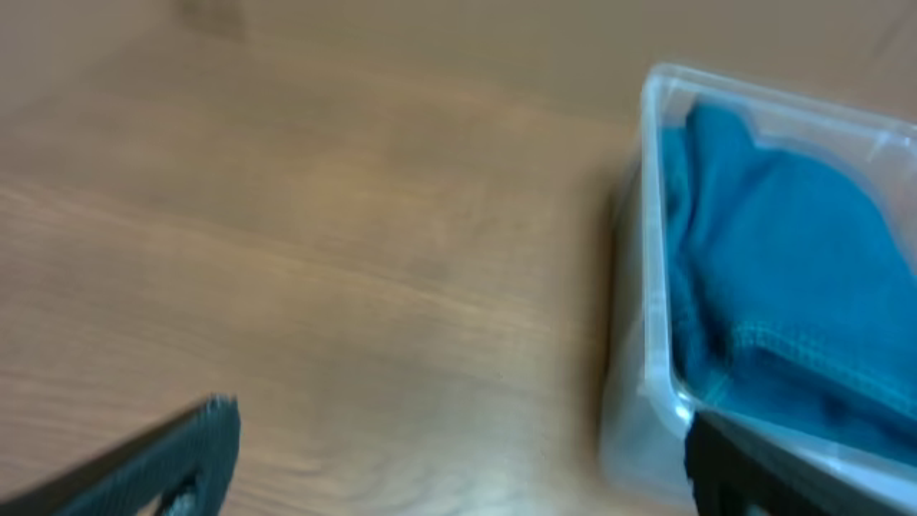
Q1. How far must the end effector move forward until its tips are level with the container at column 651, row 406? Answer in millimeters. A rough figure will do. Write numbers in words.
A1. one hundred thirty millimetres

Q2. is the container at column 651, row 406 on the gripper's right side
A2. yes

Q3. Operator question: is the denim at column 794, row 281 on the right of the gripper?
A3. yes

